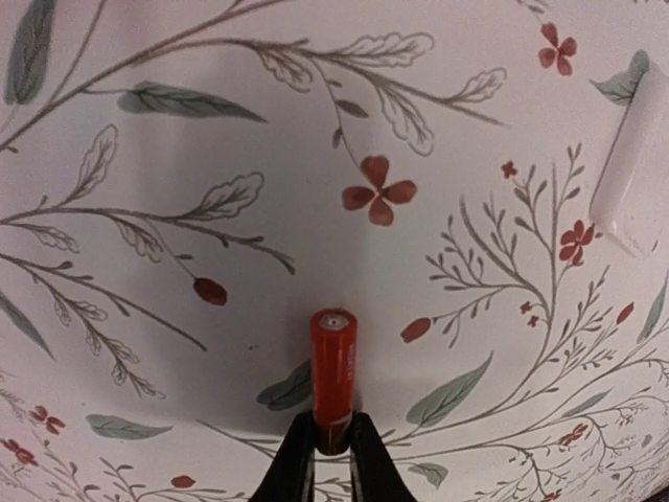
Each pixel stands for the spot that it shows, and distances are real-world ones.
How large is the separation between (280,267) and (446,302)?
0.133ft

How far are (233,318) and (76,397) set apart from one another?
0.065 m

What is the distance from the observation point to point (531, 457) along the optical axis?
12.0 cm

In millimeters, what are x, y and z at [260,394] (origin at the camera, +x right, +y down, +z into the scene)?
(-19, 39, 88)

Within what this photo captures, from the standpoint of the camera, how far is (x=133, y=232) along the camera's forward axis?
2.69 inches

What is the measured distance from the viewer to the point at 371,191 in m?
0.071

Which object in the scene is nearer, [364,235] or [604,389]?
[364,235]

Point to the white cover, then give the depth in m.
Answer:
(630, 178), 0.074 m

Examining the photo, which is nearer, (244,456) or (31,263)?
(31,263)

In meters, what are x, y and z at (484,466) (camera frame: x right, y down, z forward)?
(0.062, 0.090, 0.116)

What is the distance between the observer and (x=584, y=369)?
0.334 ft

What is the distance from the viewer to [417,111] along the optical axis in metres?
0.065

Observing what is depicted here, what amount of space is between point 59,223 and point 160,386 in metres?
0.050

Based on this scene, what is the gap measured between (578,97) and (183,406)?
131 millimetres

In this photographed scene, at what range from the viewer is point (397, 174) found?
0.070 m

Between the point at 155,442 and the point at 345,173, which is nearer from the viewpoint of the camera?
the point at 345,173

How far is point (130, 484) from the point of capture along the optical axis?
4.04 inches

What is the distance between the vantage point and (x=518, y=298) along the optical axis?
0.085 meters
